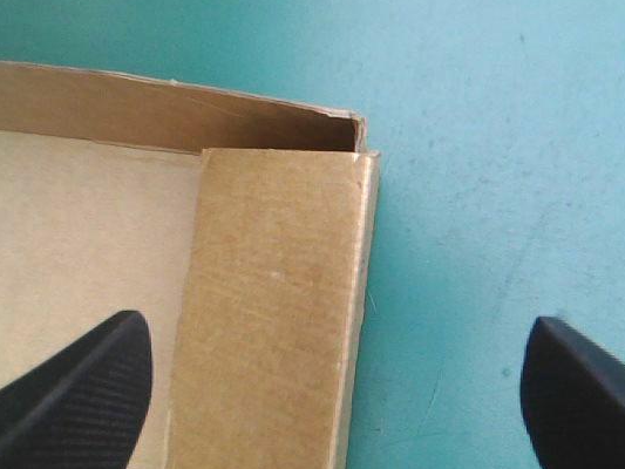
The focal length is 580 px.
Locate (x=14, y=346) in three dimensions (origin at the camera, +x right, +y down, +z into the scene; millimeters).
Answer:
(-168, 63, 340)

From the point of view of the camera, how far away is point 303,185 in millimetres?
214

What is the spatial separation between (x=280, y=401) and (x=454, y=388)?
125mm

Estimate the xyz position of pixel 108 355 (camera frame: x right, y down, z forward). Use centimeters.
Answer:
(-3.5, 2.1, 10.2)

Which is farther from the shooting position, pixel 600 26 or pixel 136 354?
pixel 600 26

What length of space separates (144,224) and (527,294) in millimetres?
210

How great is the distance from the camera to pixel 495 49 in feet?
0.98

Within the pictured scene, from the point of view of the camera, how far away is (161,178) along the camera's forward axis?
328mm

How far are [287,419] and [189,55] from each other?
8.29 inches

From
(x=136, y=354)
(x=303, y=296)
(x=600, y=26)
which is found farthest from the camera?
(x=600, y=26)

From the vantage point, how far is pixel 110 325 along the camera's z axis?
0.11 metres

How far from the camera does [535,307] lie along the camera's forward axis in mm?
297

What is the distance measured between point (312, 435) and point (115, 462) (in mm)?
107

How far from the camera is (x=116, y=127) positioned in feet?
0.97

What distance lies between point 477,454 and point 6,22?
0.36 m

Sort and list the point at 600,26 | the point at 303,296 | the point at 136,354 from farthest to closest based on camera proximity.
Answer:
the point at 600,26 → the point at 303,296 → the point at 136,354

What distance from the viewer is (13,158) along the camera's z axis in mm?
341

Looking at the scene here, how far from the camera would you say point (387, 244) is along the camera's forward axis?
30.9cm

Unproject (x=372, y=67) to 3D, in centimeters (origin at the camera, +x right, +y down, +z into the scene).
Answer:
(3.2, -9.1, 30.9)

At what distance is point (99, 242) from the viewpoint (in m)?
0.33

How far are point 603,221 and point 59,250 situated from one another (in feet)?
0.97

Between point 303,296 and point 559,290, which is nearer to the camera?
point 303,296

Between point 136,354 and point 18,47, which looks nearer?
point 136,354
